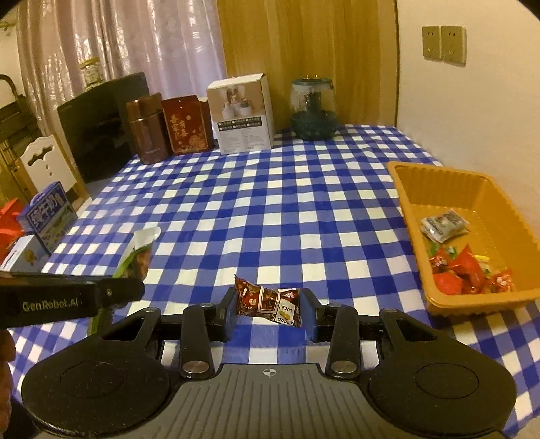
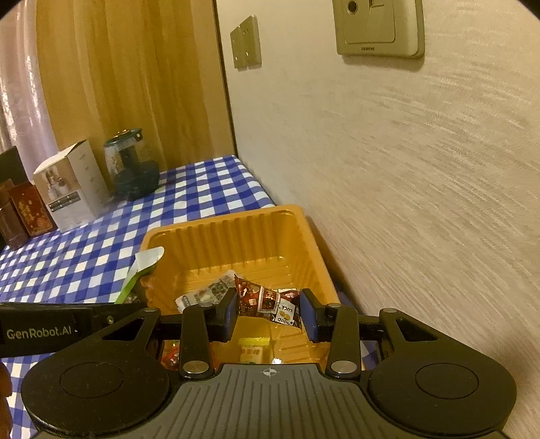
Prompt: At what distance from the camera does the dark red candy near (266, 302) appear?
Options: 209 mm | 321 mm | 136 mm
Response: 136 mm

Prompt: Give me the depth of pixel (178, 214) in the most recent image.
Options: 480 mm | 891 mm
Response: 480 mm

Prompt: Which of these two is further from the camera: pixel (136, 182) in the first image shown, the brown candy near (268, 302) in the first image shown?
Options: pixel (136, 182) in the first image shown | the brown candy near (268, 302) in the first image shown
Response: pixel (136, 182) in the first image shown

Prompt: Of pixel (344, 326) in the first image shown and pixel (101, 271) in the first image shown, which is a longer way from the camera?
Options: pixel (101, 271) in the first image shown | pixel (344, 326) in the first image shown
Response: pixel (101, 271) in the first image shown

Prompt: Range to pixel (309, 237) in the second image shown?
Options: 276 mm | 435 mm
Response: 276 mm

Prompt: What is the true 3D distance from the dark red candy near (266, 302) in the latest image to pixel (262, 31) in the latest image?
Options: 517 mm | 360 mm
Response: 360 mm

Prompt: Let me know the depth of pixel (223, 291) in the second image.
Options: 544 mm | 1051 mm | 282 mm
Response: 282 mm

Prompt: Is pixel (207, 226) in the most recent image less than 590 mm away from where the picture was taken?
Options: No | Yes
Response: Yes

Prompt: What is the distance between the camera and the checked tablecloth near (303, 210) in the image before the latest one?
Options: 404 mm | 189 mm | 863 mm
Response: 404 mm

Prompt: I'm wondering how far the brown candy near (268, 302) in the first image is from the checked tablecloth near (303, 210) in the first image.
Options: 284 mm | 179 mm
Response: 284 mm

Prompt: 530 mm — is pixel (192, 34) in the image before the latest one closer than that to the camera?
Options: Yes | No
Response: No

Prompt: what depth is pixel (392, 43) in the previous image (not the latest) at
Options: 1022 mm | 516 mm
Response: 516 mm

